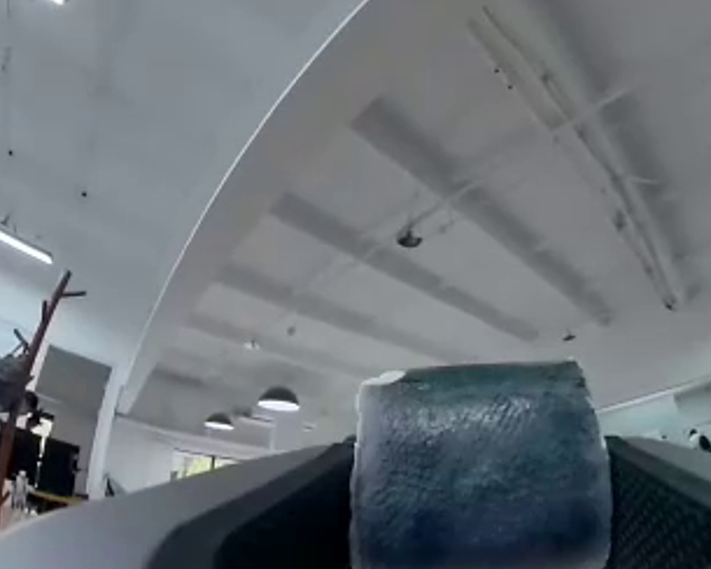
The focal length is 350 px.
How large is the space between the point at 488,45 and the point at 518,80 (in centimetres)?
32.2

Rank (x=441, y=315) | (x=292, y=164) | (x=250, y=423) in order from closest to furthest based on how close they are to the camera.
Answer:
1. (x=292, y=164)
2. (x=441, y=315)
3. (x=250, y=423)

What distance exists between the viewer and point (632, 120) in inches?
77.35

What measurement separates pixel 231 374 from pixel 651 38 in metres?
7.736

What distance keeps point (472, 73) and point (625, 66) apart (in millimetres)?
1100

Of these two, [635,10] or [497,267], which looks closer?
[635,10]

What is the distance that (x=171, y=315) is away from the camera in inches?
99.01

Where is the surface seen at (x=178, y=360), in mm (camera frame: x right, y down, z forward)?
(-3228, 1331, 6472)

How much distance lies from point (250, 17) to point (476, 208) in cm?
248.8

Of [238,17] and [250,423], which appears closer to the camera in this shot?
[238,17]

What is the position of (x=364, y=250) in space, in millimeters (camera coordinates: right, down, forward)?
(97, -381, 4060)

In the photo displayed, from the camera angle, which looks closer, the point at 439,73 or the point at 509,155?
the point at 439,73

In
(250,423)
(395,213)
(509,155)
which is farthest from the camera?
(250,423)

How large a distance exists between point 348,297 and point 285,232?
1487 mm

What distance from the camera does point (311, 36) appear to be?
219.8 centimetres

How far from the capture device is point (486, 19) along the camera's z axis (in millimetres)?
1668

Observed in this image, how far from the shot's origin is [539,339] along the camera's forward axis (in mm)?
6030

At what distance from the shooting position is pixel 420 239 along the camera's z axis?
265.4cm

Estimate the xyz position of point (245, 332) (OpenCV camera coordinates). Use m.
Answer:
(-1.758, 0.751, 5.859)

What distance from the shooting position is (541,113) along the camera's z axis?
81.68 inches

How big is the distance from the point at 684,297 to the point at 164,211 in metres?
7.098

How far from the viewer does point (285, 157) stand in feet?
4.102

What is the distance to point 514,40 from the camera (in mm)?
1728
